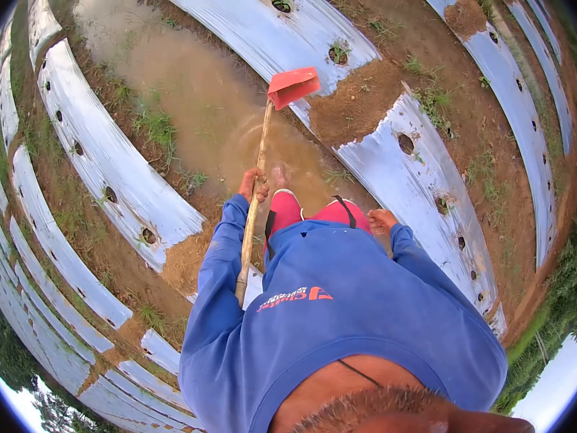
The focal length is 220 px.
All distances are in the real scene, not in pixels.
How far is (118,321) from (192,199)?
5.009 feet

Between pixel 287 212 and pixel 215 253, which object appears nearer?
pixel 215 253

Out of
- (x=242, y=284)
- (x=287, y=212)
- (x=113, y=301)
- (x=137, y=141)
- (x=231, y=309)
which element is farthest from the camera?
(x=113, y=301)

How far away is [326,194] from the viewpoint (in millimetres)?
1299

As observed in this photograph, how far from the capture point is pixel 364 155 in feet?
3.54

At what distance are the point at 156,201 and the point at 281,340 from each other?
1.20 m

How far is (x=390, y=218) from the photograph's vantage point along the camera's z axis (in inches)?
24.27

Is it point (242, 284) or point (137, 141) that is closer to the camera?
point (242, 284)

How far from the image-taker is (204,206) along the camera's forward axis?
1261mm

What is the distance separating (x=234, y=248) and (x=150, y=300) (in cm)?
169.8

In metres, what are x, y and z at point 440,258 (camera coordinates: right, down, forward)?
(1.048, 0.300, 1.246)

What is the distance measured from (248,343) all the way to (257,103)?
1186mm

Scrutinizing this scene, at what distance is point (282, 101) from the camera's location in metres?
0.89

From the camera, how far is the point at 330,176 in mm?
1235

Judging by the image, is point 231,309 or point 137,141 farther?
point 137,141

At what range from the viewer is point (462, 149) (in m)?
1.16

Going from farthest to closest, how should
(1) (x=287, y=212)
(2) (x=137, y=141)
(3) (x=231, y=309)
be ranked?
1. (2) (x=137, y=141)
2. (1) (x=287, y=212)
3. (3) (x=231, y=309)

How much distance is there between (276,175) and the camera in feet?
4.00

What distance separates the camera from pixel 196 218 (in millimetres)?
1223

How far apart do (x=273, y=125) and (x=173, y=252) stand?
933 millimetres

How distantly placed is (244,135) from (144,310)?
1.71 meters

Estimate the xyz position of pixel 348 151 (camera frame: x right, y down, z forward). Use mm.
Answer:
(315, -338, 1092)

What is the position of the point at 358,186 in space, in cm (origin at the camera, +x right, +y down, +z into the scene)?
(40.3, -17.0, 122.7)
